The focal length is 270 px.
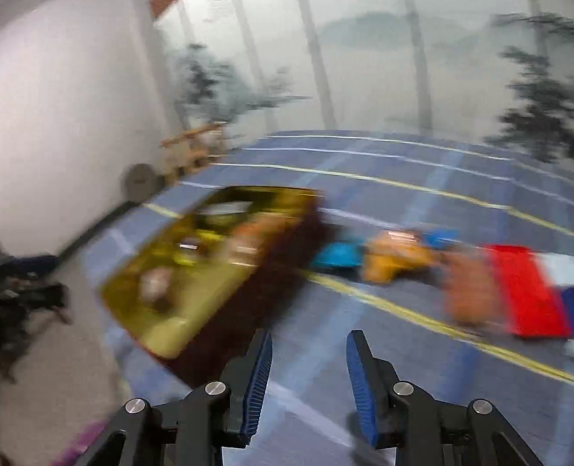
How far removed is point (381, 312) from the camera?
20.2 cm

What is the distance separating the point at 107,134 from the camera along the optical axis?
243.3cm

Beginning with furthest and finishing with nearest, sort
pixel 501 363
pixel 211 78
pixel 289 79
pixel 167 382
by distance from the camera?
pixel 211 78 > pixel 289 79 > pixel 167 382 > pixel 501 363

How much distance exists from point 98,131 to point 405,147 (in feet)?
10.339

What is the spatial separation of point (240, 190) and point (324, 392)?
28.7 cm

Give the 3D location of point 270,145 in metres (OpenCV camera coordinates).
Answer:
(-0.048, -0.247, 0.734)

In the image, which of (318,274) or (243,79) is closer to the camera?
(318,274)

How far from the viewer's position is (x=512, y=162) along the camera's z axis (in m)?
0.378

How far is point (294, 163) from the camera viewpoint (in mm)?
545

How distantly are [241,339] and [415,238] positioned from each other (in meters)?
0.170

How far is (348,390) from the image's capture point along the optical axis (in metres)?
0.155

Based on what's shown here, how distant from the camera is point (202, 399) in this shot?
0.065 meters

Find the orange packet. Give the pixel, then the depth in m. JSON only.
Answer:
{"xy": [394, 257], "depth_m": 0.221}

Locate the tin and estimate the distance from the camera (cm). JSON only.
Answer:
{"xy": [200, 268], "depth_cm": 31.4}

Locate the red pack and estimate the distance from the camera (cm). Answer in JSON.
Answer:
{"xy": [531, 294], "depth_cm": 15.3}

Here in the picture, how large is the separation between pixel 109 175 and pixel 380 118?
9.469 ft

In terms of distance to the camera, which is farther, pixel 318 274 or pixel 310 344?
pixel 318 274

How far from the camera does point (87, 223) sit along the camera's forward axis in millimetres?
2530

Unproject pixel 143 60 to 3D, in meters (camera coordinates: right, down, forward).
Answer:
(-1.705, -2.072, 2.378)

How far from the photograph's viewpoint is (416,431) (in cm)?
5.0
